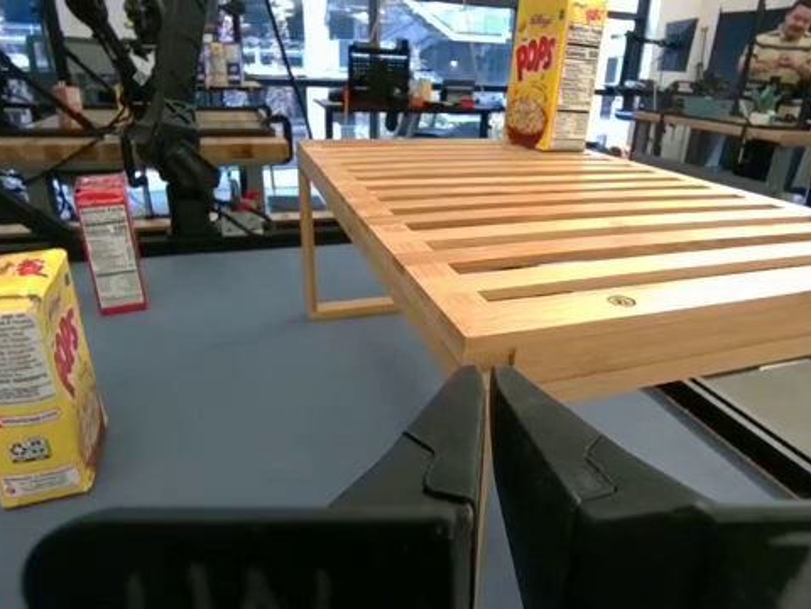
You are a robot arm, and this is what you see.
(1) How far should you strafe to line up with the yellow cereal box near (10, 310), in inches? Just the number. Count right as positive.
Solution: -8.5
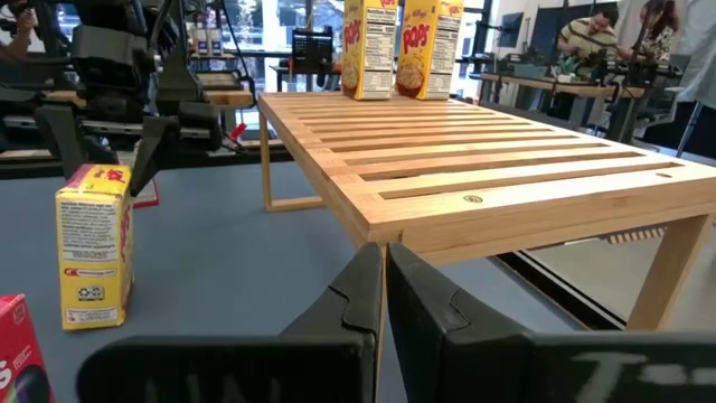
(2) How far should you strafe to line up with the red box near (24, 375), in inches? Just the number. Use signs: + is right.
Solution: -7.0
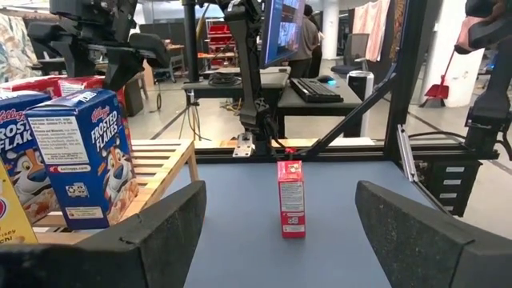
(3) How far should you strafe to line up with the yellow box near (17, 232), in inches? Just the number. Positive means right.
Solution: -6.9
